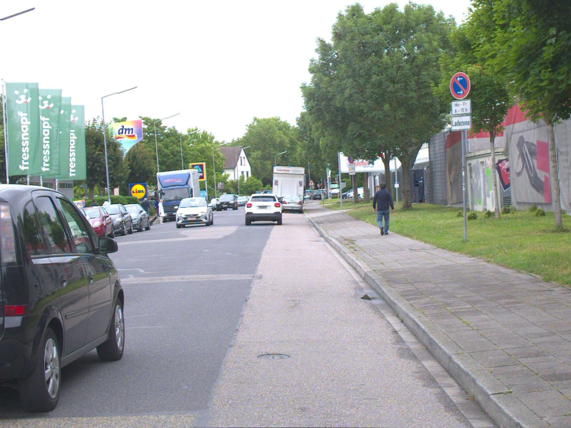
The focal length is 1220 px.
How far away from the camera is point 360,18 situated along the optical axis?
60.9m

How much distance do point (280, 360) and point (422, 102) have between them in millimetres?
47023

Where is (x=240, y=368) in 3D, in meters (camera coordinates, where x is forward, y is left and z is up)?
(10.59, 0.39, -1.33)

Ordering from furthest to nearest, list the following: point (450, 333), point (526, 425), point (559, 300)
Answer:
point (559, 300) > point (450, 333) > point (526, 425)

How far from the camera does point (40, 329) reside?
7963 millimetres

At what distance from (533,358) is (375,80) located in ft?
160

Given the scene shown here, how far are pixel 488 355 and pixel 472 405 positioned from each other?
147 centimetres

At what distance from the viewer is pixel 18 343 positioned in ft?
25.6

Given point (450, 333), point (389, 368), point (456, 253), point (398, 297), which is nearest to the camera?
point (389, 368)

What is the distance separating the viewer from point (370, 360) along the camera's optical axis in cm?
1116

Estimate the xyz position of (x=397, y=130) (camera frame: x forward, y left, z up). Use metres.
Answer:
(59.65, -5.46, 4.07)

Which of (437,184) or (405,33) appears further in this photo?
(437,184)

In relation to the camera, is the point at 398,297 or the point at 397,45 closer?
the point at 398,297

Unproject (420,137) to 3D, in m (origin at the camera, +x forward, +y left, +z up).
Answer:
(62.63, -6.92, 3.89)

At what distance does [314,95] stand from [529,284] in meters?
46.2

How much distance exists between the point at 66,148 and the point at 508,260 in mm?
37894

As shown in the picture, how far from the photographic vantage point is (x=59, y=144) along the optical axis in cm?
5586

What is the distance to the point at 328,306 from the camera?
1649cm

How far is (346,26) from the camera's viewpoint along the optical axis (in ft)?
205

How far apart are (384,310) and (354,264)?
1012cm

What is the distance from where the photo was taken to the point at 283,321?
1451cm

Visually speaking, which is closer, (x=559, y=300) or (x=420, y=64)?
(x=559, y=300)

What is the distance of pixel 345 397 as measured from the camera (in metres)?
9.18
